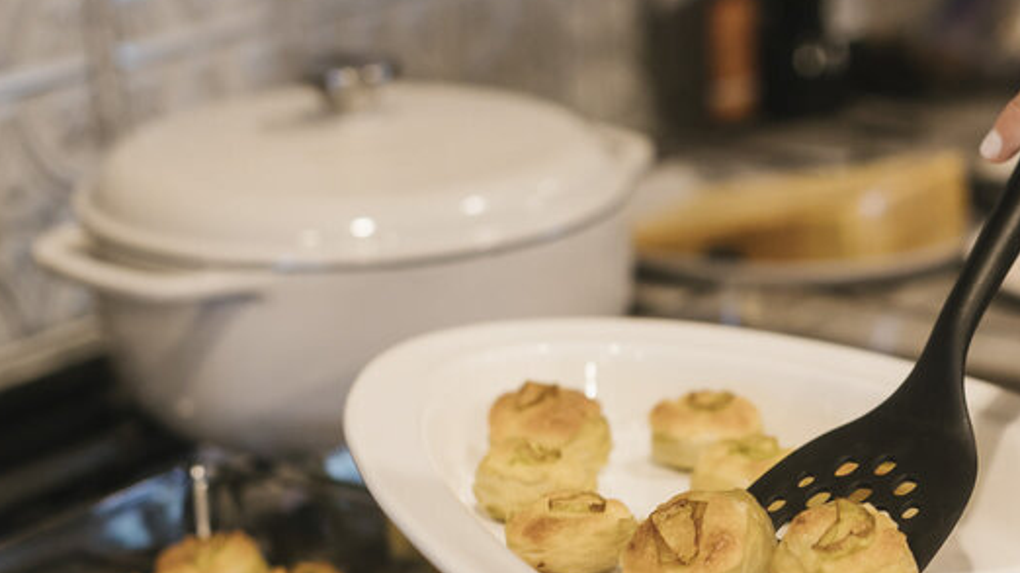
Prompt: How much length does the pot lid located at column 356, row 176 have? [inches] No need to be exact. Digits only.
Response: 9

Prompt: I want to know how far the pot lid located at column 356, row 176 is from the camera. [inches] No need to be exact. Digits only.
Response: 43

